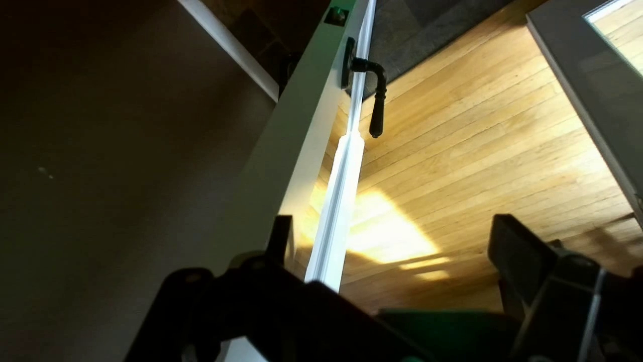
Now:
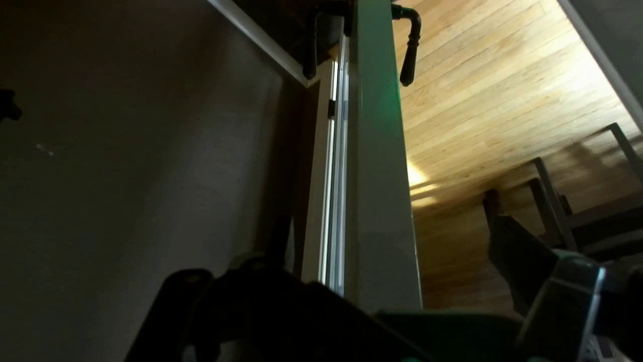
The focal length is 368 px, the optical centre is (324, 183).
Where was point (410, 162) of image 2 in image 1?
[420, 230]
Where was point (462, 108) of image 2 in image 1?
[474, 180]
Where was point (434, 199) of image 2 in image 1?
[446, 273]
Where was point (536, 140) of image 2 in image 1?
[554, 221]
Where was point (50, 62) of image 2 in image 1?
[73, 97]
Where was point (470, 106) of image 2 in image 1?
[483, 179]
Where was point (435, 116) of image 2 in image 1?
[447, 186]
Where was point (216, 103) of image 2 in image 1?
[224, 150]
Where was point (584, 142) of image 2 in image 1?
[607, 228]
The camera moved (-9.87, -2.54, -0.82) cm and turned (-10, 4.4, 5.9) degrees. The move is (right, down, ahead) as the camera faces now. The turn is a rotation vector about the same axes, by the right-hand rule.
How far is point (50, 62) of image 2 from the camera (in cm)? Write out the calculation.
In image 1: (73, 97)
Lens distortion: small
With the camera's turn undone = (73, 97) rotated by (10, -4.4, -5.9) degrees = (2, 50)
Disparity in x = 2 - 50 = -48 px
Pixels from centre = 2 - 324 = -322 px
Depth = (focal length * move right - pixels from centre * move ahead) / disparity = (368 * (-9.87) - (-322) * (-0.82)) / (-48) = (-3632.16 - 264.04) / (-48) = -3896.2 / (-48) = 81.2 cm
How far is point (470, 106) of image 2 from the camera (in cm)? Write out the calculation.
In image 1: (483, 179)
Lens distortion: small
With the camera's turn undone = (483, 179) rotated by (10, -4.4, -5.9) degrees = (449, 100)
Disparity in x = 449 - 470 = -21 px
Pixels from centre = 449 - 324 = 125 px
Depth = (focal length * move right - pixels from centre * move ahead) / disparity = (368 * (-9.87) - 125 * (-0.82)) / (-21) = (-3632.16 - (-102.5)) / (-21) = -3529.66 / (-21) = 168.1 cm
